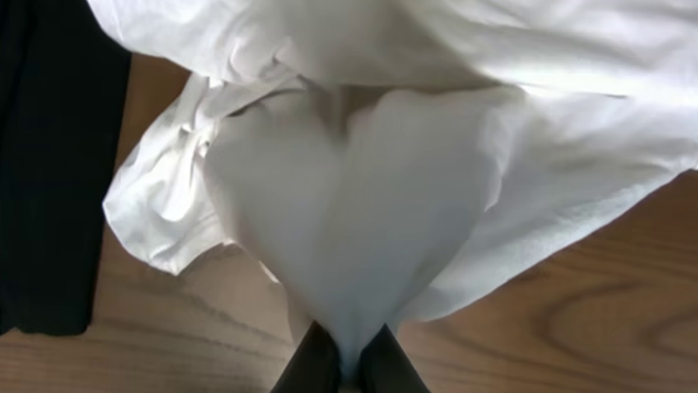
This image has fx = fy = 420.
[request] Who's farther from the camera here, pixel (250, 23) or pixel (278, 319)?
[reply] My answer is pixel (278, 319).
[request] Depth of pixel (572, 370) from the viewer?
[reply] The camera is 34.4 centimetres from pixel (572, 370).
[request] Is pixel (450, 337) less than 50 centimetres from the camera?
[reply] yes
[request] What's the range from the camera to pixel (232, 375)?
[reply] It's about 32.4 centimetres away.
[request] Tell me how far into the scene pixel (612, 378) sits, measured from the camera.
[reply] 34.8 centimetres or so.
